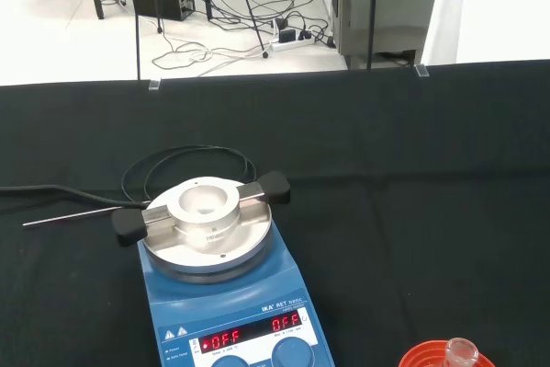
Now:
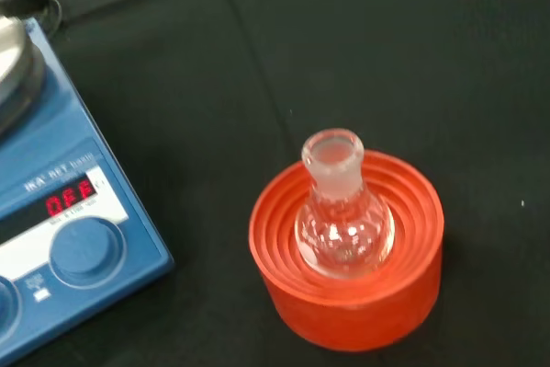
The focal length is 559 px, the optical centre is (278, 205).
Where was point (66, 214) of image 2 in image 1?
[283, 332]
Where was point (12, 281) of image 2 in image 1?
[249, 364]
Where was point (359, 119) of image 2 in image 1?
[454, 315]
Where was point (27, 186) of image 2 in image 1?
[263, 308]
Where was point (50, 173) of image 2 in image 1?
[277, 304]
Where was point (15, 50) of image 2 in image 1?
[266, 224]
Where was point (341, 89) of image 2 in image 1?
[444, 291]
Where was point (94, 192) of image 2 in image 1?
[300, 323]
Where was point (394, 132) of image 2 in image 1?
[476, 332]
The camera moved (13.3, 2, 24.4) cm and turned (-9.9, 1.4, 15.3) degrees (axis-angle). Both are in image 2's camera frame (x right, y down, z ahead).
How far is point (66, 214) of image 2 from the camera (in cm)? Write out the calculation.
Same point in image 1: (283, 332)
Lens distortion: small
With the camera's turn undone = (283, 332) rotated by (9.9, -1.4, -15.3) degrees = (289, 231)
Shift in x = 289 - 66 = 223 px
Pixels from centre = 289 - 278 = 11 px
Depth = (focal length * move right - pixels from centre * move ahead) / shift = (559 * 13.3 - 11 * 24.4) / 223 = (7434.7 - 268.4) / 223 = 7166.3 / 223 = 32.1 cm
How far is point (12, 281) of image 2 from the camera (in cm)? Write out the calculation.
Same point in image 1: (249, 364)
Lens distortion: small
With the camera's turn undone = (249, 364) rotated by (9.9, -1.4, -15.3) degrees = (266, 268)
Shift in x = 266 - 12 = 254 px
Pixels from centre = 266 - 278 = -12 px
Depth = (focal length * move right - pixels from centre * move ahead) / shift = (559 * 13.3 - (-12) * 24.4) / 254 = (7434.7 - (-292.8)) / 254 = 7727.5 / 254 = 30.4 cm
